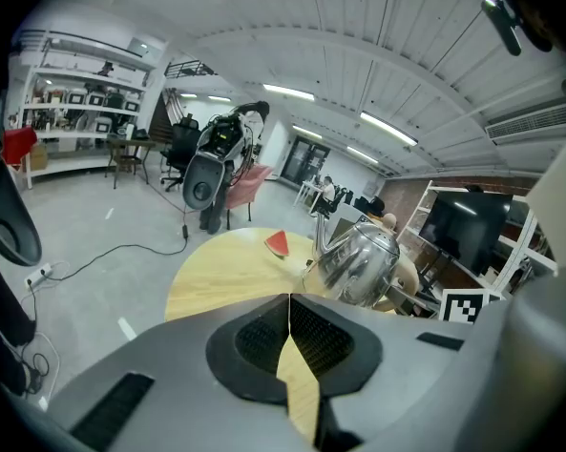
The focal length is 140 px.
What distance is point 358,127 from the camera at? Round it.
It's 329 centimetres away.
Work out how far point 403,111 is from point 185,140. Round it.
Around 380 centimetres.
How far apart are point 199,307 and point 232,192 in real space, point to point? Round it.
Approximately 154 centimetres.
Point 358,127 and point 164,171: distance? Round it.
That's roughly 489 centimetres.
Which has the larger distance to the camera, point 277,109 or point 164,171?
Looks like point 277,109.
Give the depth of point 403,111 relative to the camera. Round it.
Depth: 168 centimetres.
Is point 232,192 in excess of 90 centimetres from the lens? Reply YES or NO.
YES
